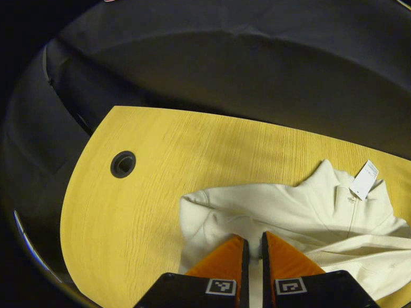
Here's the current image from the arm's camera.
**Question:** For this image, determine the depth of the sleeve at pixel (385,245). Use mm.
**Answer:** Approx. 111 millimetres.

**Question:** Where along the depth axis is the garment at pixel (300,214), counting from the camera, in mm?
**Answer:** Approx. 198 millimetres.

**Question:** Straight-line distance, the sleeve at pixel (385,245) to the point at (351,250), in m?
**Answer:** Approx. 0.082 metres.

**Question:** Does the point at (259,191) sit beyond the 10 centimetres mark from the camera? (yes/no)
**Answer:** Yes.

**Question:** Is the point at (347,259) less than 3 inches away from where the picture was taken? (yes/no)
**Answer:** No.

